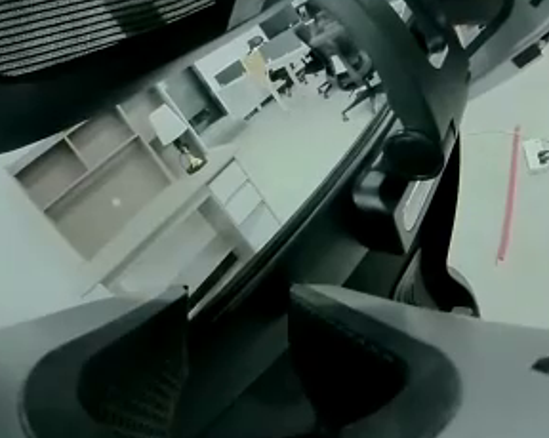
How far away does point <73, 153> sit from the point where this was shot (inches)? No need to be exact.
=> Point <73, 153> sits 47 in from the camera.
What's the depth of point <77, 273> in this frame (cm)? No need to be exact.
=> Looking through the camera, point <77, 273> is about 124 cm away.
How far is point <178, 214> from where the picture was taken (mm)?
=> Measured from the camera, point <178, 214> is 1206 mm away.
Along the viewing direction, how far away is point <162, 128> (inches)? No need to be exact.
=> Point <162, 128> is at a depth of 52 in.
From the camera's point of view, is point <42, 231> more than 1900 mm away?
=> No
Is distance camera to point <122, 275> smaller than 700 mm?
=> No
